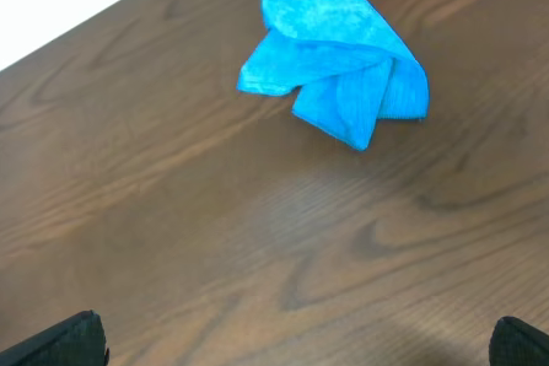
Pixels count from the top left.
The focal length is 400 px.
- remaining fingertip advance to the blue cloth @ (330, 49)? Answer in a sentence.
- Ignoring sideways offset, the blue cloth @ (330, 49) is ahead of the fingertips along the tool axis by 43cm.
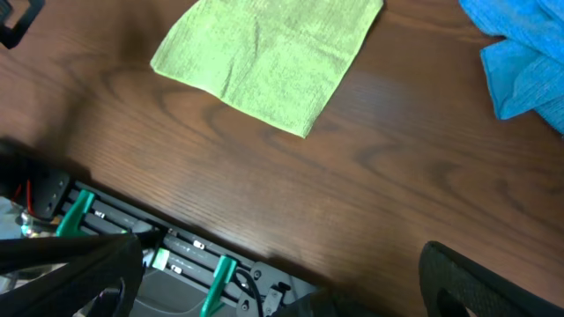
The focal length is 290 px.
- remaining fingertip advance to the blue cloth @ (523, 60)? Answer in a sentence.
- Ignoring sideways offset, the blue cloth @ (523, 60) is ahead of the fingertips along the tool axis by 31cm.
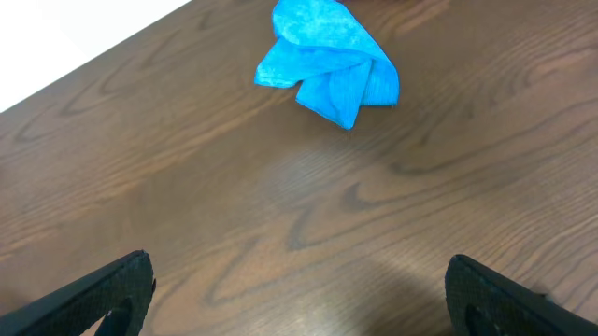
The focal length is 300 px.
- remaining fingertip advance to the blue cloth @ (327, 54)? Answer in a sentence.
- Ignoring sideways offset, the blue cloth @ (327, 54) is ahead of the fingertips along the tool axis by 43cm.
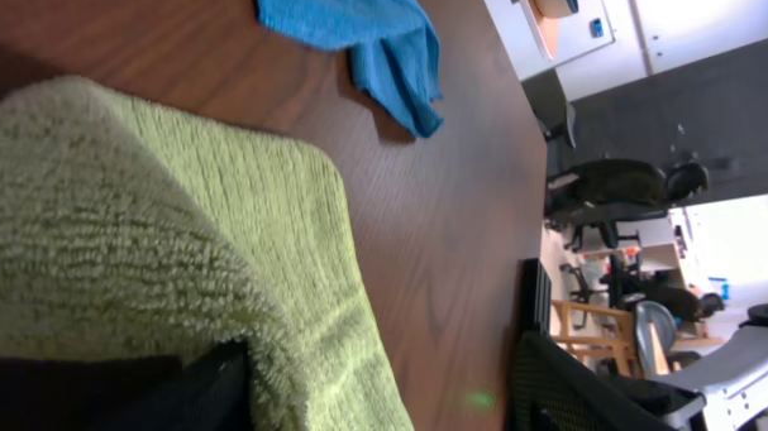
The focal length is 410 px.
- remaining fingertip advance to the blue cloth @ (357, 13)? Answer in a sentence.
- Ignoring sideways offset, the blue cloth @ (357, 13) is ahead of the fingertips along the tool axis by 28cm.
